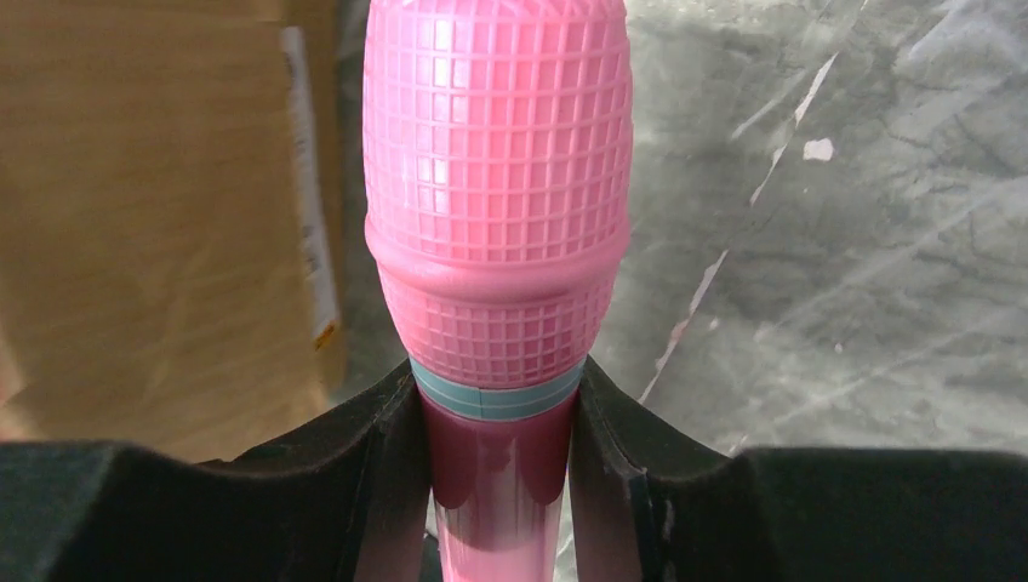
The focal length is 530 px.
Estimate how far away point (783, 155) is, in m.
0.145
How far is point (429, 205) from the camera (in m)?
0.077
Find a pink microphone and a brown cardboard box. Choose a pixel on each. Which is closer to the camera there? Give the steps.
Pink microphone: pixel (497, 75), depth ≈ 6.9 cm
Brown cardboard box: pixel (155, 294), depth ≈ 11.6 cm
Compare the depths: 6.9 < 11.6
Answer: pink microphone
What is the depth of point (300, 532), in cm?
5.4
